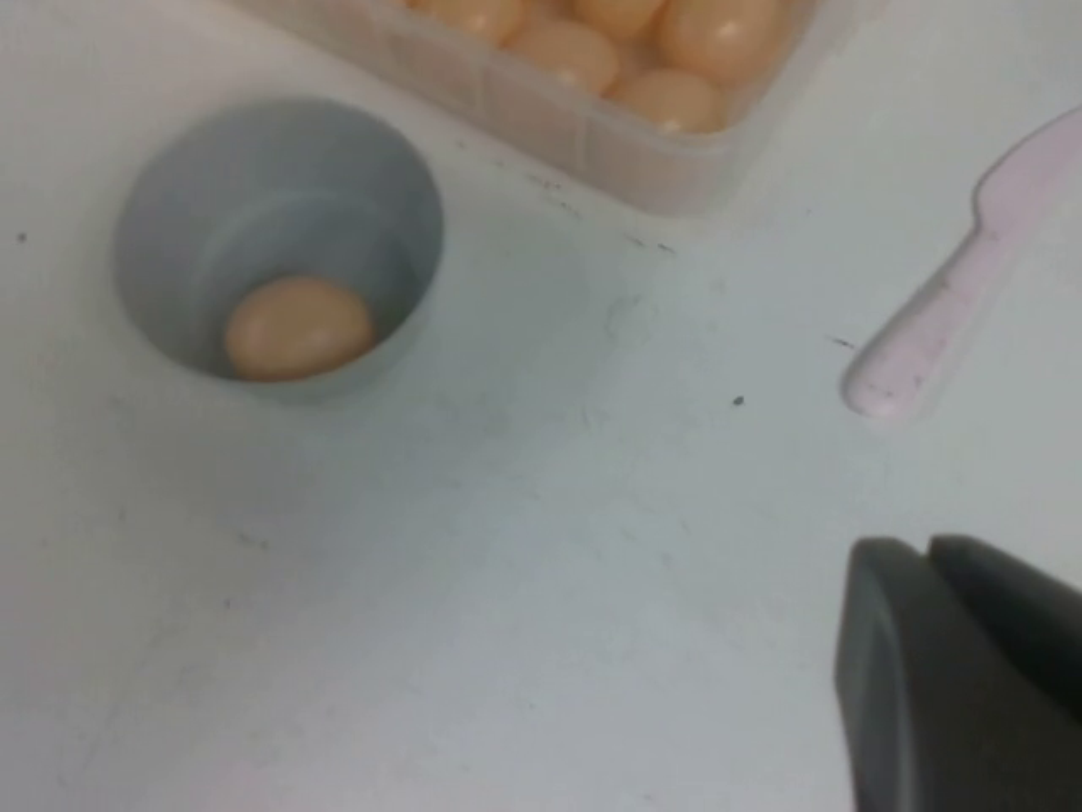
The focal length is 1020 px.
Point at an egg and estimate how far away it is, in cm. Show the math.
Pixel: (298, 329)
Edge pixels: (225, 349), (365, 306)
Apparent size = sqrt((365 - 225)^2 + (349 - 306)^2) = 146 px
Real size: about 5.3 cm
Distance from the camera = focal length * real size / apparent size = 1020 * 5.3 / 146 = 37.0 cm
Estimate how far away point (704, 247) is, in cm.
41.9
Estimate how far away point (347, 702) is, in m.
0.360
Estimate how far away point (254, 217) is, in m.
0.415
